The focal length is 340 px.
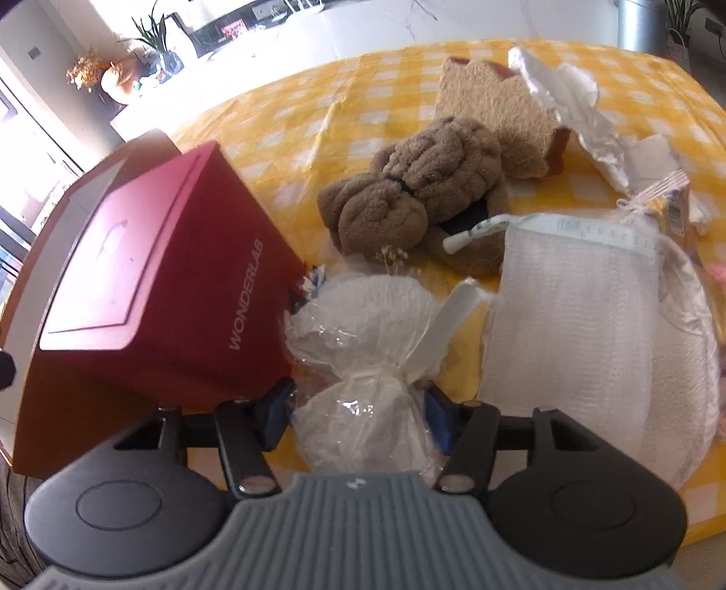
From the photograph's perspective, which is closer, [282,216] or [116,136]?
[282,216]

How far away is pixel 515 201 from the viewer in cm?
21.5

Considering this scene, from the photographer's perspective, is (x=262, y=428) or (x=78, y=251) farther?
(x=78, y=251)

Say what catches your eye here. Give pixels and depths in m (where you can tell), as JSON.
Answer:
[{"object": "crumpled white bag", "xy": [563, 95], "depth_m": 0.141}, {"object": "red box", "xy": [150, 282], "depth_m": 0.116}, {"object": "brown bread-shaped sponge", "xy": [490, 105], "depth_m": 0.191}, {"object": "white mesh pouch", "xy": [586, 318]}, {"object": "brown fluffy towel roll", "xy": [409, 191], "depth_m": 0.196}]

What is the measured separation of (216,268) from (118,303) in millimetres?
51

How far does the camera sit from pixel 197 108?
161.2 cm

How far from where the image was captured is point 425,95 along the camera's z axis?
308mm

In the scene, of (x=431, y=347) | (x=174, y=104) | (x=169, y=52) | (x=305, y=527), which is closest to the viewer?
(x=305, y=527)

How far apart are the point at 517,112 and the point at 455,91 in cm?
5.7

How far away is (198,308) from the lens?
0.460ft

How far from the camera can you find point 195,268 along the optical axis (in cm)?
14.0

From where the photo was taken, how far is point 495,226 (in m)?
0.166

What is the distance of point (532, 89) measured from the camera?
145mm

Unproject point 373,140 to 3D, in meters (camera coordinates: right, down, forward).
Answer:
(0.014, -0.155, 0.292)

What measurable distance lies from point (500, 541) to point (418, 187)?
0.186m

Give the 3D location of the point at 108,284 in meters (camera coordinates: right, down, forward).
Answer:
(-0.118, -0.010, 0.128)

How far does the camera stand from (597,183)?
0.198m

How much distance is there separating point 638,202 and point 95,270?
1.005 ft
